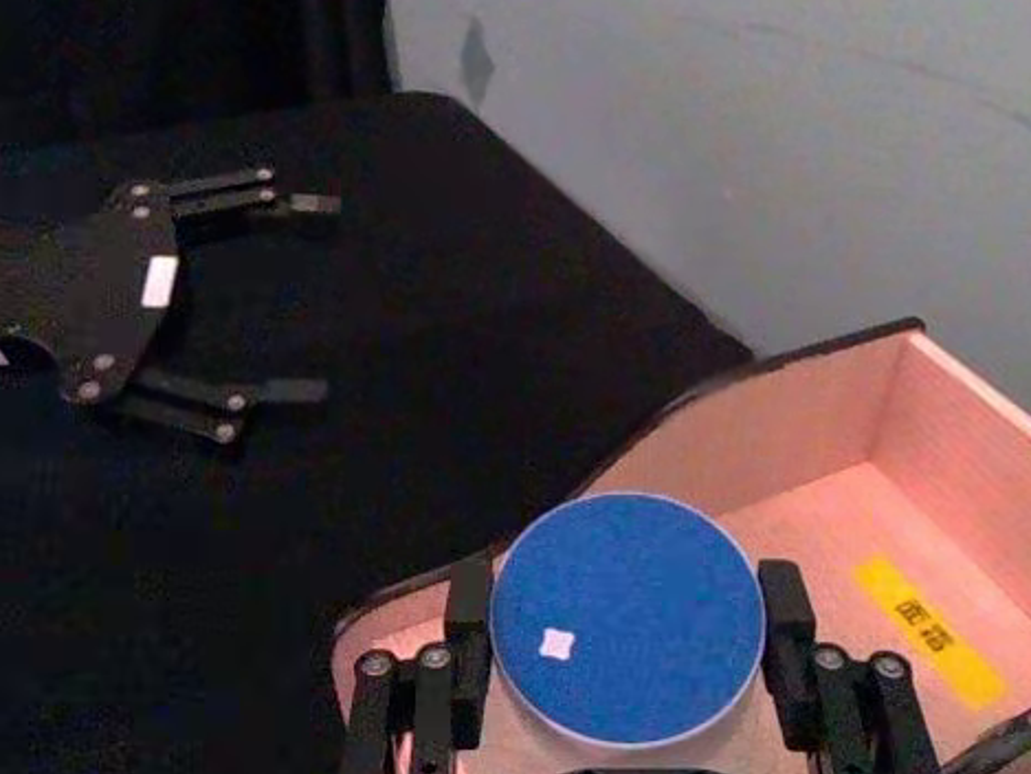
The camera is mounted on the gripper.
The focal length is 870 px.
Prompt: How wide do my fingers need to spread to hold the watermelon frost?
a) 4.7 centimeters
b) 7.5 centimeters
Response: a

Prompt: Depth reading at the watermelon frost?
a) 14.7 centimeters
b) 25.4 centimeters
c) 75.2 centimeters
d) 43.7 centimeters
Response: a

